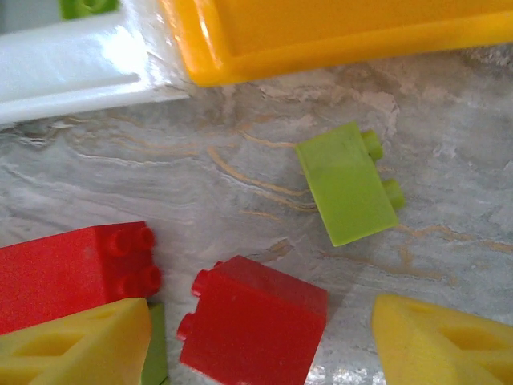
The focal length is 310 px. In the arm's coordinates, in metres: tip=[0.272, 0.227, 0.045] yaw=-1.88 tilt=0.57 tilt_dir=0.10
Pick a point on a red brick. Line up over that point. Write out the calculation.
Red brick: at (252, 325)
Spot straight below the gripper: (261, 311)
Offset right in the picture ≈ -0.003 m
Offset up in the picture ≈ -0.004 m
Picture right, in the arm's axes = (cos(yaw), sin(yaw)) = (cos(-1.88), sin(-1.88)) = (-0.304, -0.953)
Picture up, in the arm's axes = (-sin(yaw), cos(yaw)) = (0.953, -0.304)
Move = offset right × picture right + offset up × picture up = -0.003 × (-0.304, -0.953) + (-0.004) × (0.953, -0.304) = (-0.003, 0.004) m
Goal = tip + move = (0.272, 0.227) + (-0.003, 0.004) = (0.269, 0.231) m
Distance to move = √((-0.003)² + 0.004²) = 0.005 m
Lined up to begin with (within 0.02 m)? 0.005 < 0.02, so yes
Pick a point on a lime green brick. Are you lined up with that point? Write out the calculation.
Lime green brick: at (346, 192)
Spot straight below the gripper: (261, 311)
Offset right in the picture ≈ 0.026 m
Offset up in the picture ≈ 0.034 m
Picture right, in the arm's axes = (cos(yaw), sin(yaw)) = (cos(-1.88), sin(-1.88)) = (-0.304, -0.953)
Picture up, in the arm's axes = (-sin(yaw), cos(yaw)) = (0.953, -0.304)
Move = offset right × picture right + offset up × picture up = 0.026 × (-0.304, -0.953) + 0.034 × (0.953, -0.304) = (0.024, -0.035) m
Goal = tip + move = (0.272, 0.227) + (0.024, -0.035) = (0.296, 0.192) m
Distance to move = √(0.024² + (-0.035)²) = 0.042 m
Lined up (within 0.02 m)? 0.042 ≥ 0.02, so no
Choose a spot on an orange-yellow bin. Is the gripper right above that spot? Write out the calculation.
Orange-yellow bin: at (320, 40)
Spot straight below the gripper: (261, 311)
Offset right in the picture ≈ 0.021 m
Offset up in the picture ≈ 0.077 m
Picture right, in the arm's axes = (cos(yaw), sin(yaw)) = (cos(-1.88), sin(-1.88)) = (-0.304, -0.953)
Picture up, in the arm's axes = (-sin(yaw), cos(yaw)) = (0.953, -0.304)
Move = offset right × picture right + offset up × picture up = 0.021 × (-0.304, -0.953) + 0.077 × (0.953, -0.304) = (0.067, -0.043) m
Goal = tip + move = (0.272, 0.227) + (0.067, -0.043) = (0.339, 0.184) m
Distance to move = √(0.067² + (-0.043)²) = 0.080 m
Lined up (within 0.02 m)? 0.080 ≥ 0.02, so no
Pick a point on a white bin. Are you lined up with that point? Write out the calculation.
White bin: at (73, 68)
Spot straight below the gripper: (261, 311)
Offset right in the picture ≈ -0.060 m
Offset up in the picture ≈ 0.079 m
Picture right, in the arm's axes = (cos(yaw), sin(yaw)) = (cos(-1.88), sin(-1.88)) = (-0.304, -0.953)
Picture up, in the arm's axes = (-sin(yaw), cos(yaw)) = (0.953, -0.304)
Move = offset right × picture right + offset up × picture up = -0.060 × (-0.304, -0.953) + 0.079 × (0.953, -0.304) = (0.094, 0.033) m
Goal = tip + move = (0.272, 0.227) + (0.094, 0.033) = (0.366, 0.260) m
Distance to move = √(0.094² + 0.033²) = 0.100 m
Lined up (within 0.02 m)? 0.100 ≥ 0.02, so no
